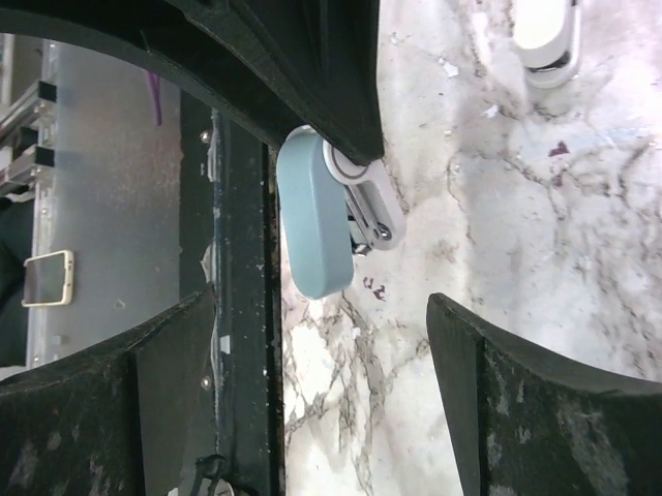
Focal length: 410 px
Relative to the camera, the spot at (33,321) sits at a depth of 66.9 cm.
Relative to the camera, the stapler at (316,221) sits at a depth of 14.7 cm.
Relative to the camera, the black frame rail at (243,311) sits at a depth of 36.1 cm.
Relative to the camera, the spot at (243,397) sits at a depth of 35.4 cm.
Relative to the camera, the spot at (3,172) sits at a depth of 76.3 cm.
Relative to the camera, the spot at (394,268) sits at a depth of 27.1 cm.
